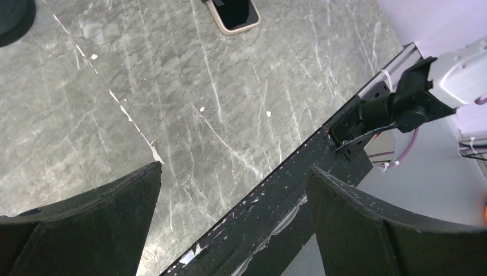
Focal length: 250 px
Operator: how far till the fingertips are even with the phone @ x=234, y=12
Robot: 12.3in
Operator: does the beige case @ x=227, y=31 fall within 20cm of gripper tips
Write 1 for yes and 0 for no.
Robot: 0
